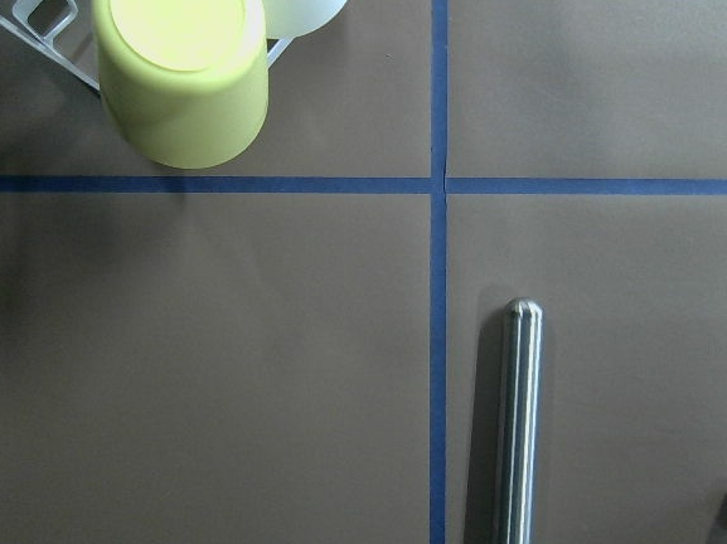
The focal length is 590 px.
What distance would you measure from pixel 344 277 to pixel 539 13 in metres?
0.20

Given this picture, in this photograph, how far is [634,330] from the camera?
0.36 meters

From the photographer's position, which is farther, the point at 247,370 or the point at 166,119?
the point at 247,370

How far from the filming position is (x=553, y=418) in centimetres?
35.9

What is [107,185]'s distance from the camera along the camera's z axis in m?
0.35

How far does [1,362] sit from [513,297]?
31.0 cm

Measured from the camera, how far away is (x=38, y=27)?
1.127 ft

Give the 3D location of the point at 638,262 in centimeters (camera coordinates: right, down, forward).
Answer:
(16.9, -0.6, 36.0)

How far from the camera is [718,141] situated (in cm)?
36.0

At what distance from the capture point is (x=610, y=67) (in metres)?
0.36

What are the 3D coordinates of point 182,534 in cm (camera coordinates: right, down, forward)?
(-11.0, 16.0, 35.4)

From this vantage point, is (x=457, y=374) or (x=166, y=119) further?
(x=457, y=374)

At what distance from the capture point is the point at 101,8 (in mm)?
190

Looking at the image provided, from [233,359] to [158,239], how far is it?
0.278ft

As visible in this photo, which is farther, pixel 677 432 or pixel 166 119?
pixel 677 432

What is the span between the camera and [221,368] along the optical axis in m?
0.35

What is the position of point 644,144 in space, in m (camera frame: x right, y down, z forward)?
(0.172, -0.078, 0.359)

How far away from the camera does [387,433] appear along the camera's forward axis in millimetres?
356

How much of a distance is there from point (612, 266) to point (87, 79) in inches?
12.90

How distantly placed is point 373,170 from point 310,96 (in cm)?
5.8

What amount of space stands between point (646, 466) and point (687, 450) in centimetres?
2.7
